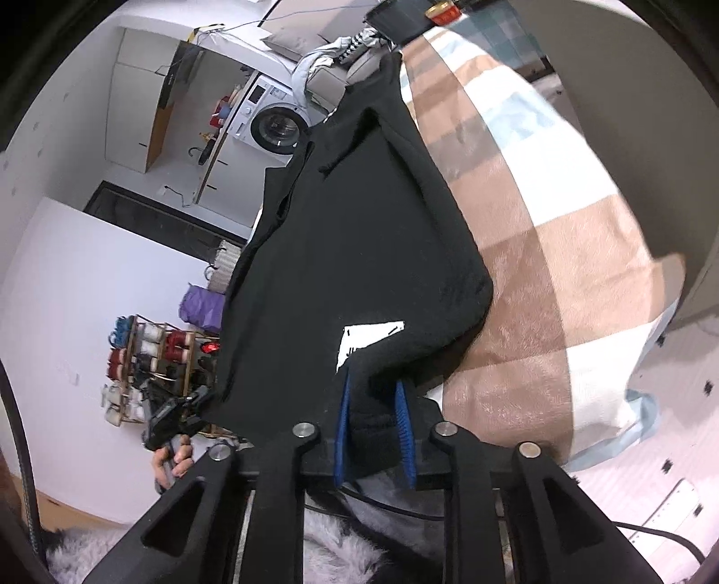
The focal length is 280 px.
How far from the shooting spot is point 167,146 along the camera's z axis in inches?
93.65

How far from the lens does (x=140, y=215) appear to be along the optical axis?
2.398 metres

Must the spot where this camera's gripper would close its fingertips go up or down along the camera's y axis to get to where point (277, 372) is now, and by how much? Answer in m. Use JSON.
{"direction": "down", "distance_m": 0.039}

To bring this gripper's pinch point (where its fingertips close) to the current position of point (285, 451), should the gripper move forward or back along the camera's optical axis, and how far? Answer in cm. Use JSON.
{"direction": "back", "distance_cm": 6.0}

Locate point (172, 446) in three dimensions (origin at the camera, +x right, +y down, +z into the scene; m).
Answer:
(-0.381, 0.269, 0.381)

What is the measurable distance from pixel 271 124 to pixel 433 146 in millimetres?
2468

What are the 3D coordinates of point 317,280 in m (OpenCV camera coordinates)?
(-0.055, -0.028, 0.287)

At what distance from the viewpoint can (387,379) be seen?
0.436ft

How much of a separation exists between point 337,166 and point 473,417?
37.4cm

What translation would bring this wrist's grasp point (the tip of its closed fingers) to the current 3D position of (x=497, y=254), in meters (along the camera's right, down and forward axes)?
(0.071, -0.066, 0.011)

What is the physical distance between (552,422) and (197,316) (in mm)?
2040

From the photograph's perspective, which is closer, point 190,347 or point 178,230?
point 190,347

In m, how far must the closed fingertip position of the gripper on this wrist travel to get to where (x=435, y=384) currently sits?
0.040

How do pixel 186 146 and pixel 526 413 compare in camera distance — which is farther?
pixel 186 146

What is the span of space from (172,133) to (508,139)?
151.48 inches

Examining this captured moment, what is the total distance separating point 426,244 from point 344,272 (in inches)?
3.67

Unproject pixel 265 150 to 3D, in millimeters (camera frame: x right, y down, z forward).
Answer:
(-984, -1490, 2179)

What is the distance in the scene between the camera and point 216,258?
1744mm

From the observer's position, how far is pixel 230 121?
1.863 meters

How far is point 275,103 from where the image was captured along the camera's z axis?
1729 mm

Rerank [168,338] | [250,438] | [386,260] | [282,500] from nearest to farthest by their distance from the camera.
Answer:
[282,500] → [386,260] → [250,438] → [168,338]

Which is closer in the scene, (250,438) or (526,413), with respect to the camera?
(526,413)

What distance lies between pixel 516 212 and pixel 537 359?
8.5 cm

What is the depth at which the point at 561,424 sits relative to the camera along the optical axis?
0.291 feet

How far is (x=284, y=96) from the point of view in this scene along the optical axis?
1689 millimetres

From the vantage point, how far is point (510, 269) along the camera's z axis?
5.20 inches

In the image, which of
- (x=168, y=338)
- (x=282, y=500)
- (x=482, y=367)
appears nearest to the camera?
(x=282, y=500)
